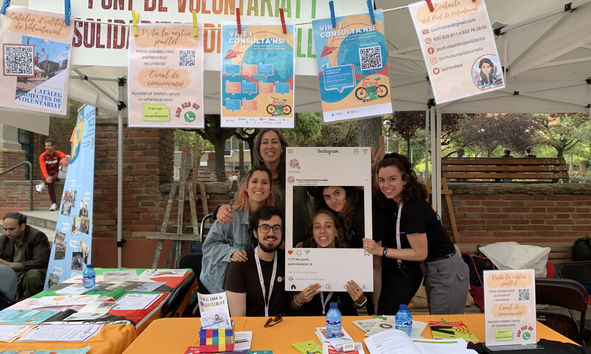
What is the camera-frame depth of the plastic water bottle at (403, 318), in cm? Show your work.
Opposite edges: (406, 304), (405, 332)
Actual size across the view ≈ 14.0 cm
Apparent size = √((406 - 405)² + (332 - 304)²) = 28 px
Focal length ≈ 350 px
Distance from the camera = focal length · actual size / apparent size = 350 · 14.0 / 28 = 175.0 cm
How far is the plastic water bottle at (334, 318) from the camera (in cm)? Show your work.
Opposite edges: (334, 302), (334, 338)
Actual size across the view ≈ 17.0 cm
Apparent size = 338 - 302 = 36 px
Distance from the camera = focal length · actual size / apparent size = 350 · 17.0 / 36 = 165.3 cm
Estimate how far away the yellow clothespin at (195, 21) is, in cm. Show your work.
Opposite edges: (194, 9), (195, 36)
Actual size across the view ≈ 16.2 cm
Apparent size = √((195 - 194)² + (36 - 9)²) = 27 px
Distance from the camera = focal length · actual size / apparent size = 350 · 16.2 / 27 = 210.0 cm
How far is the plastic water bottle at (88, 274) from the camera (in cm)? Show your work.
Opposite edges: (89, 264), (89, 288)
Actual size across the view ≈ 18.4 cm
Apparent size = 288 - 264 = 24 px
Distance from the camera = focal length · actual size / apparent size = 350 · 18.4 / 24 = 268.3 cm
